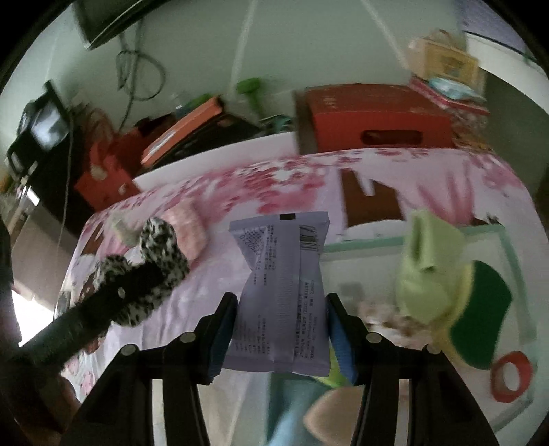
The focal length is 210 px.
the spot at (101, 210) behind the light green cloth at (429, 261) (depth): 37.7cm
dist the light green cloth at (429, 261) to the spot at (222, 398): 23.4cm
the spot at (433, 260) / the pale lilac tissue pack at (281, 292) distance: 13.4cm
dist the spot at (303, 199) to the spot at (365, 234): 10.1cm
